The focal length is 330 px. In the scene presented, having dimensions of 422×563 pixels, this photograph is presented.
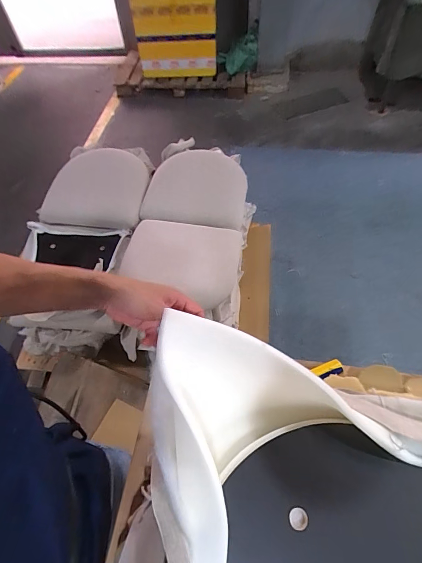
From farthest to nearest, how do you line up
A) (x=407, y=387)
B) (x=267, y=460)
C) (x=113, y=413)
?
(x=113, y=413) > (x=407, y=387) > (x=267, y=460)

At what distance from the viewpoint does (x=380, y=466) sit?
38.9 cm

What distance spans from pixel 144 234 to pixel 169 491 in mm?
1231

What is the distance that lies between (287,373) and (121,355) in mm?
1230

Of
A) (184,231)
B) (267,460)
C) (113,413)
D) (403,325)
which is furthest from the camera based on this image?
(403,325)

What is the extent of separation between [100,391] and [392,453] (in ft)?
3.91

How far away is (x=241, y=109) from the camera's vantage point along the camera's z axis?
2.39 metres

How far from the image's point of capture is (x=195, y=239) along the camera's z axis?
1436mm

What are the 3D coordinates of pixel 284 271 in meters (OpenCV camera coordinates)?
(0.423, -0.057, 1.896)

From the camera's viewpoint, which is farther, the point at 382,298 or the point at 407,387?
the point at 382,298

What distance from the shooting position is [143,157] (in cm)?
165.9

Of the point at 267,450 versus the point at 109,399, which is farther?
the point at 109,399

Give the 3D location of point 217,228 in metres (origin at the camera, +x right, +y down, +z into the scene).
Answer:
(0.029, -0.227, 1.410)

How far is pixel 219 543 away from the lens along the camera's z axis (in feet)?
1.11

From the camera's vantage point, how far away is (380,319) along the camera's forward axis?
1.68 m

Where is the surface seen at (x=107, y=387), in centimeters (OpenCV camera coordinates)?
(-42.4, 43.4, 134.3)

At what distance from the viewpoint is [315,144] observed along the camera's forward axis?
2.36 metres

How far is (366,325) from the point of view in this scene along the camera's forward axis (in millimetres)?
1655

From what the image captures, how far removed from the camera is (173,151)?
1631mm

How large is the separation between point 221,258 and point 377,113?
183.9 cm

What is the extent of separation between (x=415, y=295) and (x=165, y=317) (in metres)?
1.80

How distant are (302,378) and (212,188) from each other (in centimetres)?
119.9

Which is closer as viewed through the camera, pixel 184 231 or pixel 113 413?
pixel 113 413
